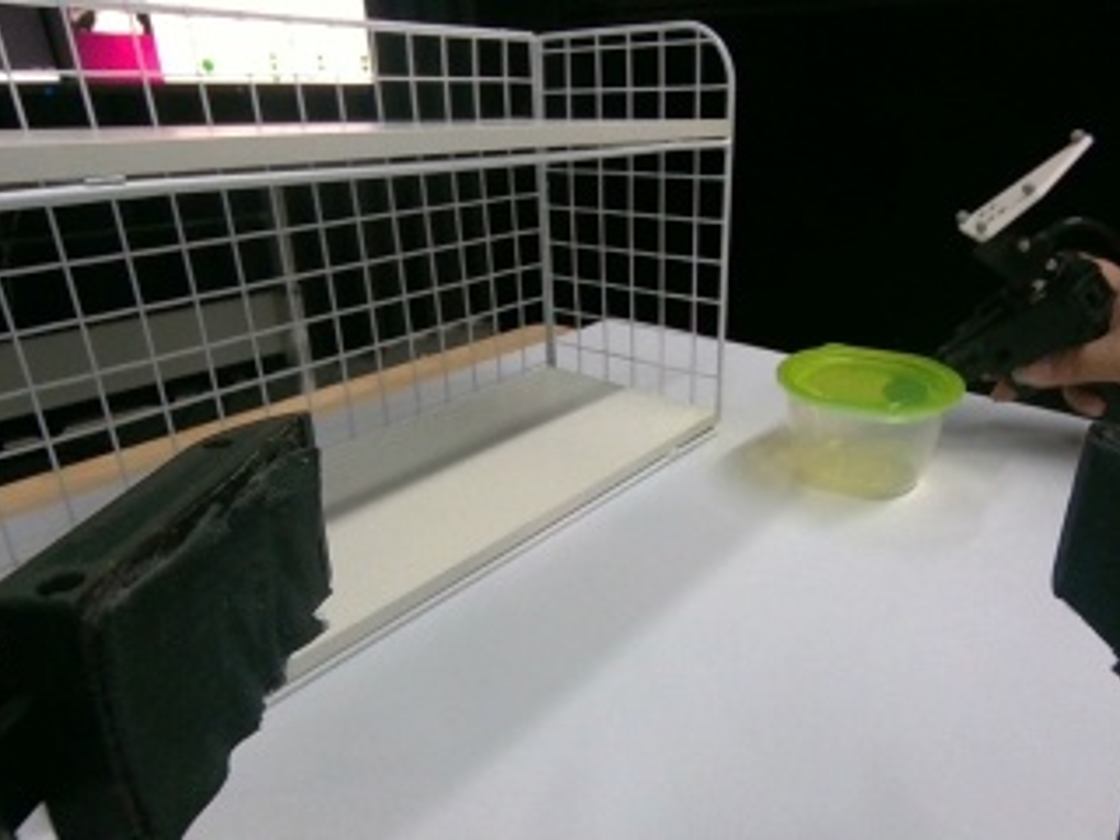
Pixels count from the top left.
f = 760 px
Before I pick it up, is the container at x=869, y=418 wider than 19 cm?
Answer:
No
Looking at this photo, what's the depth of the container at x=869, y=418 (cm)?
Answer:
About 39.5 cm
